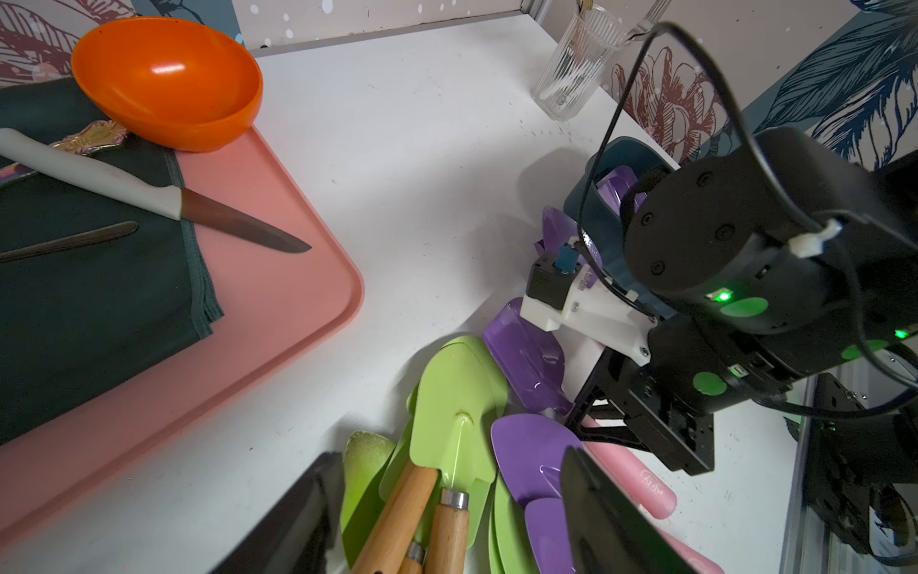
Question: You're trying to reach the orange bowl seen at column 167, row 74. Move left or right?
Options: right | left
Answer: left

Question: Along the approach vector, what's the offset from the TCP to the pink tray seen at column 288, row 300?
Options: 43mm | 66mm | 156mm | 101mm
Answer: 156mm

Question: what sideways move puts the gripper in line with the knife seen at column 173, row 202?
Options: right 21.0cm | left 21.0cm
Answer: left 21.0cm

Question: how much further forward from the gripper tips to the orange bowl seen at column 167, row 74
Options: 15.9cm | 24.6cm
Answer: 24.6cm

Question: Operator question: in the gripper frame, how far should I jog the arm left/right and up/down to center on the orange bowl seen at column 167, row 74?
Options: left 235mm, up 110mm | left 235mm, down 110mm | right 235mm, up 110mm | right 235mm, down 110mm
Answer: left 235mm, up 110mm

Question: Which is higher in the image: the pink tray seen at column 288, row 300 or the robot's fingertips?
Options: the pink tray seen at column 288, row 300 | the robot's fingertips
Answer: the pink tray seen at column 288, row 300

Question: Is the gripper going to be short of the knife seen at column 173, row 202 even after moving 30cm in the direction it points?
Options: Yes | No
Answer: No

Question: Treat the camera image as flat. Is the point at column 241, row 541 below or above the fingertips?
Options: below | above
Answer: below

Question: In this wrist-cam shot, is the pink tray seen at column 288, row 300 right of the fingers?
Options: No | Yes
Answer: No

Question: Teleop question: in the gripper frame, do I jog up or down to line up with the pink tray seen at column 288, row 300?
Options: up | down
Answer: down

